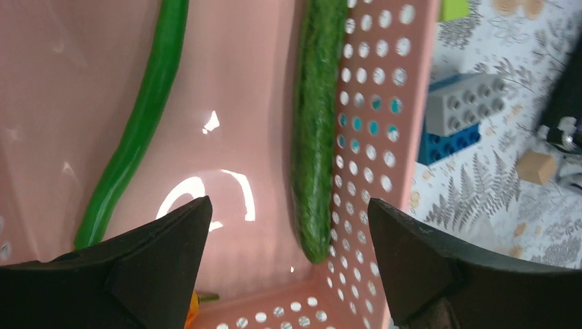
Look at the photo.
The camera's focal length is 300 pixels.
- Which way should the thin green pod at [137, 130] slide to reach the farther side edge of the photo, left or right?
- Right.
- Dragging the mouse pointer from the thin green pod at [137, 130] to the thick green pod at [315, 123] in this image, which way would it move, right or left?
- Right.
